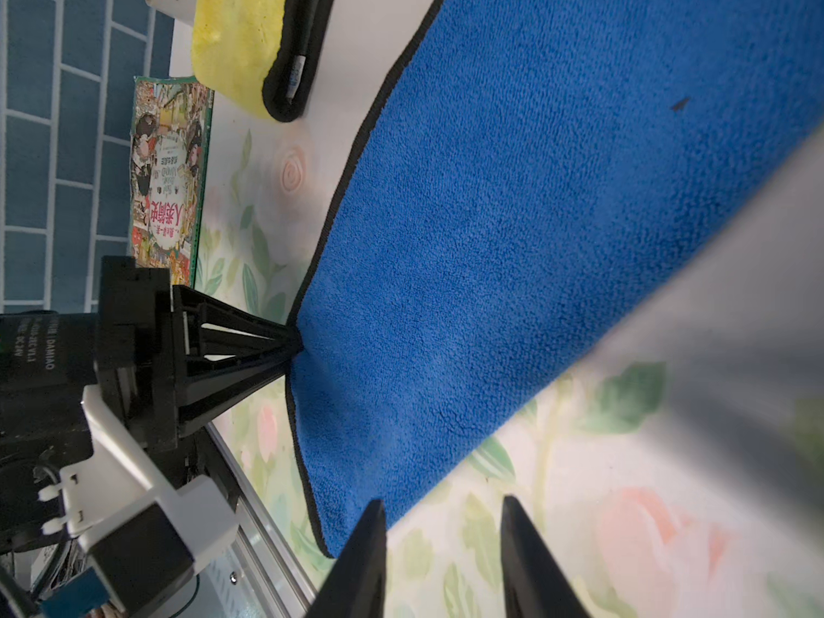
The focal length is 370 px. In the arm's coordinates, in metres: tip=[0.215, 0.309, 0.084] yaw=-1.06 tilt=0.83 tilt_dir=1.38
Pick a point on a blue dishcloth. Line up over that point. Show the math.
Blue dishcloth: at (604, 96)
Spot straight below the gripper: (548, 439)
Error right in the image ~ 0.024 m
Error up in the image ~ 0.121 m
Image right, in the arm's axes = (cos(yaw), sin(yaw)) = (cos(-1.06), sin(-1.06)) = (0.489, -0.872)
Image up, in the arm's axes = (-sin(yaw), cos(yaw)) = (0.872, 0.489)
Move = error right * image right + error up * image up = 0.024 * (0.489, -0.872) + 0.121 * (0.872, 0.489) = (0.117, 0.038) m
Target = tip + move = (0.215, 0.309) + (0.117, 0.038) = (0.332, 0.347) m
Distance to move = sqrt(0.117**2 + 0.038**2) = 0.123 m
Lined up already (within 0.02 m)? 0.123 >= 0.02, so no
